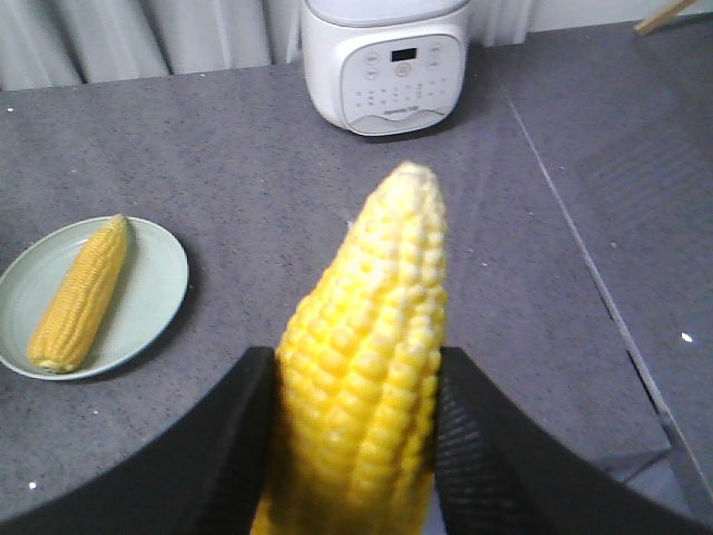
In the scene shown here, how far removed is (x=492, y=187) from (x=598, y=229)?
0.422 ft

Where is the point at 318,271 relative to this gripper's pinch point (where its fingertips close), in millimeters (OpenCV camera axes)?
(-44, -8, 478)

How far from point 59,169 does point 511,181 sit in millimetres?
577

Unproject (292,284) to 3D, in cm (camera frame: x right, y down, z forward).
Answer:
(-7.1, 3.7, 59.1)

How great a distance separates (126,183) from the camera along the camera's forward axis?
2.272ft

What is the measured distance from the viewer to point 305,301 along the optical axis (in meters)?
0.12

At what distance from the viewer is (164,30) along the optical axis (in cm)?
79.5

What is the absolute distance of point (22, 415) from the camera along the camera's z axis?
51.0cm

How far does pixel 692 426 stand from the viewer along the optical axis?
1.583 feet

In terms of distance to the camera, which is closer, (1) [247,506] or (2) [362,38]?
(1) [247,506]

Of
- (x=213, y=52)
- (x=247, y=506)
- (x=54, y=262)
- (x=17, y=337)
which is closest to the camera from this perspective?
(x=247, y=506)

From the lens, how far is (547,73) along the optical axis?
0.81 m

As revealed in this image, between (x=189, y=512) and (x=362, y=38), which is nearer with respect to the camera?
(x=189, y=512)

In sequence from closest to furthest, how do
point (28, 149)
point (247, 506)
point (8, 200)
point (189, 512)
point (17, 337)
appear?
1. point (189, 512)
2. point (247, 506)
3. point (17, 337)
4. point (8, 200)
5. point (28, 149)

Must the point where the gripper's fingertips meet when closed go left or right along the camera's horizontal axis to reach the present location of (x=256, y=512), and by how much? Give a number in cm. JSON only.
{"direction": "left", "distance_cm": 1.9}

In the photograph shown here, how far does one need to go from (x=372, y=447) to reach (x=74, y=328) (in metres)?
0.49

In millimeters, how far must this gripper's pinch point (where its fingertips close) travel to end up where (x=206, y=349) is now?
457

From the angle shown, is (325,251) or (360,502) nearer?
(360,502)

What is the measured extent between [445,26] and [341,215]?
24.3cm

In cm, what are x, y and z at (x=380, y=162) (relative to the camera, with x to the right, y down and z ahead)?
(2.9, -11.4, 70.3)

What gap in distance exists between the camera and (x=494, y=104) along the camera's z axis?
76.8 cm

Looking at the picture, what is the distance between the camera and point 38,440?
49.6cm

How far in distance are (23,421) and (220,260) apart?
238 mm

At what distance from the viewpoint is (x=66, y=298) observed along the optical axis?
53.0cm

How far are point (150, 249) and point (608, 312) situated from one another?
49.0 cm

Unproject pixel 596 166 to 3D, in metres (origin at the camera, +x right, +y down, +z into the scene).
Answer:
(0.297, -0.105, 0.686)

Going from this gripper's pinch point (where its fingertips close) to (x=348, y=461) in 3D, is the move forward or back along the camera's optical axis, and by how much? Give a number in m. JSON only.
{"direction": "back", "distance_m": 0.018}
